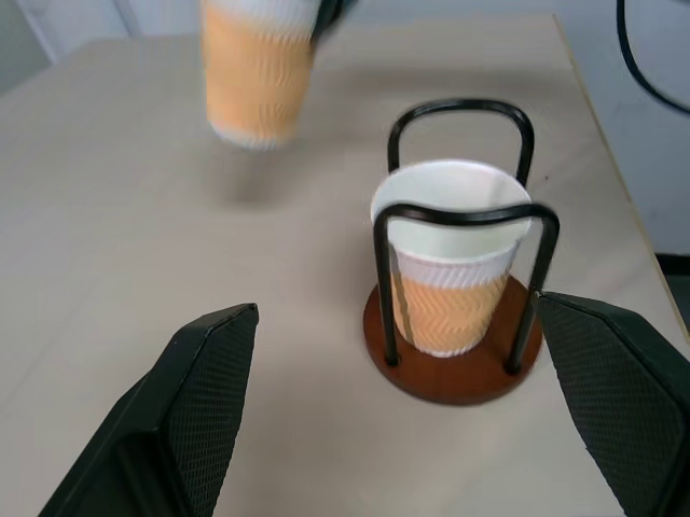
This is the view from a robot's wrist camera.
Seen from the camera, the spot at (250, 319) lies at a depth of 99 mm.
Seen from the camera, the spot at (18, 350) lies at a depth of 289 mm.
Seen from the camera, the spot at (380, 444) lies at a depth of 220 mm.
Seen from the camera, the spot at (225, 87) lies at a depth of 243 mm.
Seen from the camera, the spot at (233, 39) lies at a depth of 220 mm.
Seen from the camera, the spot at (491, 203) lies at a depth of 211 mm.
